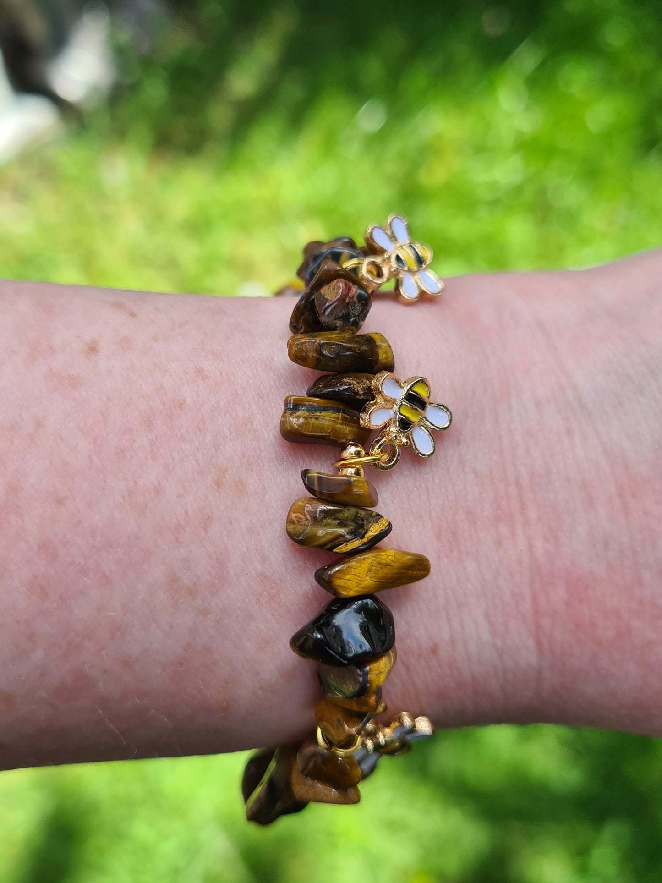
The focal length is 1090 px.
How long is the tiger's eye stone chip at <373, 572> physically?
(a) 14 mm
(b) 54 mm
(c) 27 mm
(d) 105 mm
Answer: a
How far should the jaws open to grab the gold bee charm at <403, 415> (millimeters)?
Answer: 12 mm.
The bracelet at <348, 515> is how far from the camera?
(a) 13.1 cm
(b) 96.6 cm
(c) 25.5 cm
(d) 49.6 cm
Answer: a
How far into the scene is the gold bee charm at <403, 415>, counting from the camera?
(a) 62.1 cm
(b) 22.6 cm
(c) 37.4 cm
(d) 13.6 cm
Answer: d
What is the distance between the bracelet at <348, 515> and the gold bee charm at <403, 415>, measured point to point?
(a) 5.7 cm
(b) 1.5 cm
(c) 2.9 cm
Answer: b
